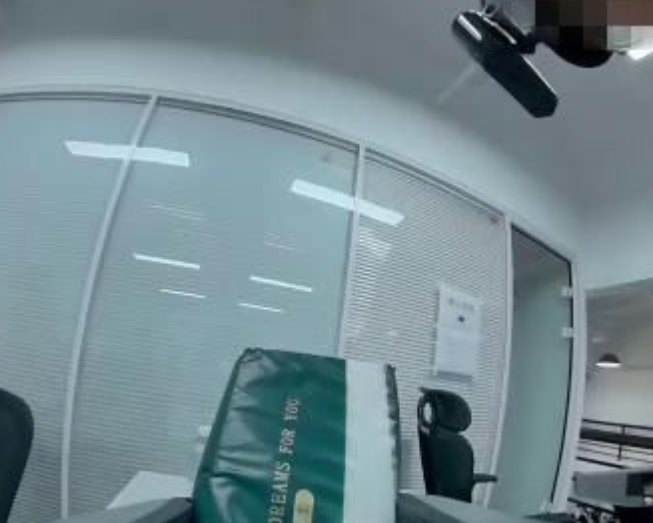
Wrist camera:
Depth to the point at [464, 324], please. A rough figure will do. 160 cm.
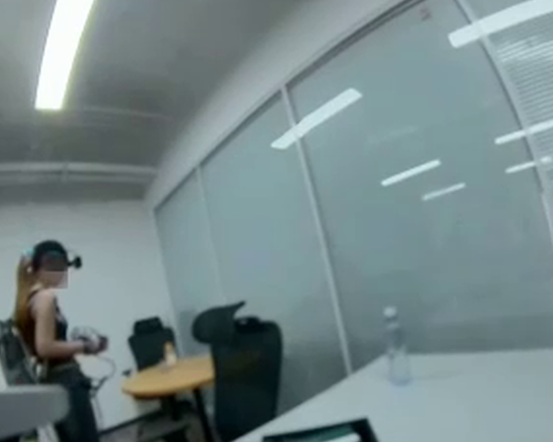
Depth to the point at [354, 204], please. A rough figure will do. 152 cm.
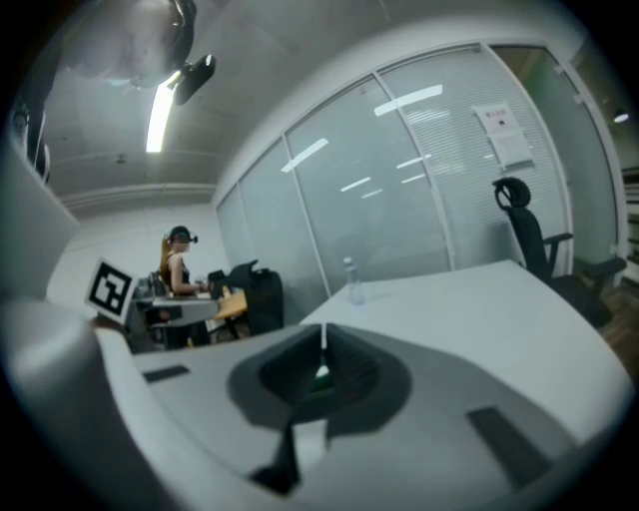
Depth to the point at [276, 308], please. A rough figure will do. 75 cm.
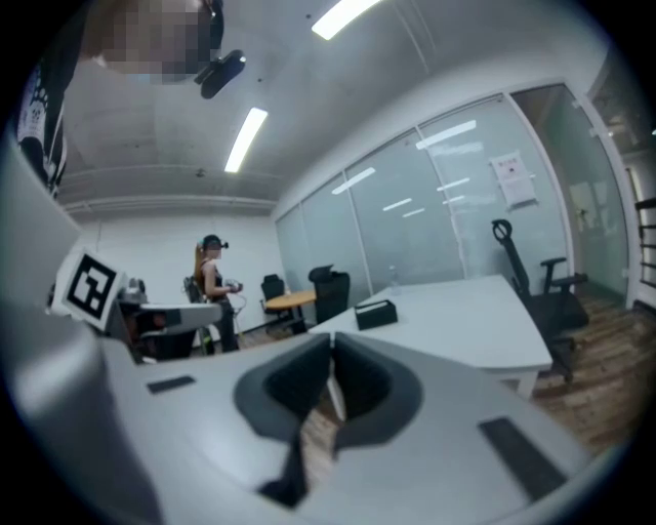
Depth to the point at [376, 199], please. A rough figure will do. 175 cm.
